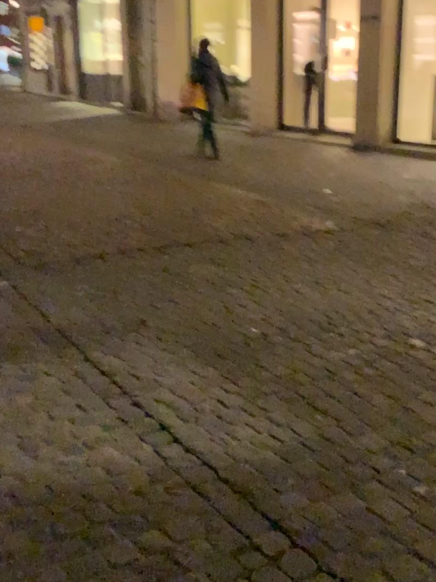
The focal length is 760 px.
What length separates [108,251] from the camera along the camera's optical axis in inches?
196

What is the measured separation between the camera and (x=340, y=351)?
11.0 feet

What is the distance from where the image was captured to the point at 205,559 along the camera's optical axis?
203 cm

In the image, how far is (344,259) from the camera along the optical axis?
4.86 meters

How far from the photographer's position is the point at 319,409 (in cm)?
284

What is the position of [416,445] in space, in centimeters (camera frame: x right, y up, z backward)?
(67, -52, -256)

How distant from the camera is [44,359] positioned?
11.0ft

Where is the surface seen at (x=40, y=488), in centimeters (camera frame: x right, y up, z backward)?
(-54, -60, -235)

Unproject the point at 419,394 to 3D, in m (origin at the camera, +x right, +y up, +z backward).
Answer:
(0.77, -0.40, -2.93)

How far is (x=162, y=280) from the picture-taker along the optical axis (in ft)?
14.5

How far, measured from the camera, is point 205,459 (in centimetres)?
253

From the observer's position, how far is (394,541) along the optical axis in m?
2.08
